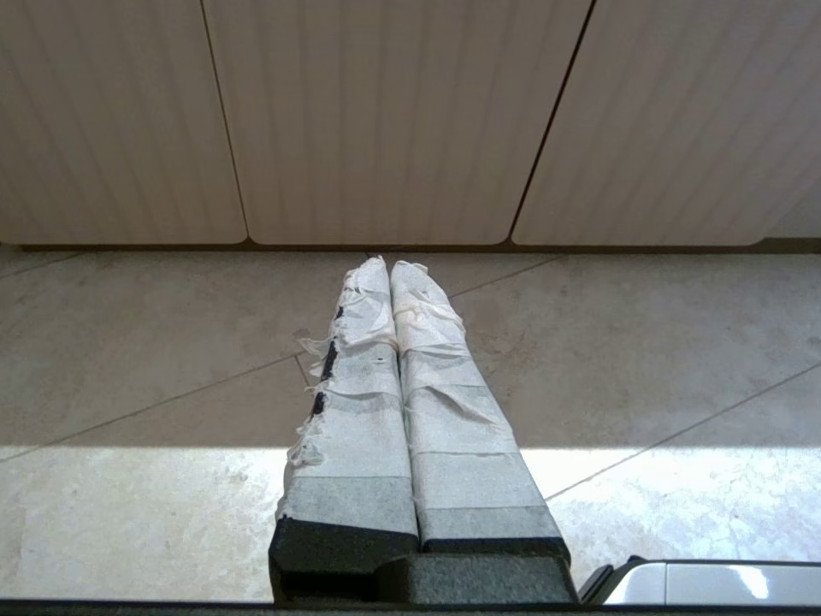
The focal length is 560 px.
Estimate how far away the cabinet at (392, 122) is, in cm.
74.6
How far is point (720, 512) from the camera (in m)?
0.731
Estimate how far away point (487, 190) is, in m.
0.841
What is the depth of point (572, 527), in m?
0.723
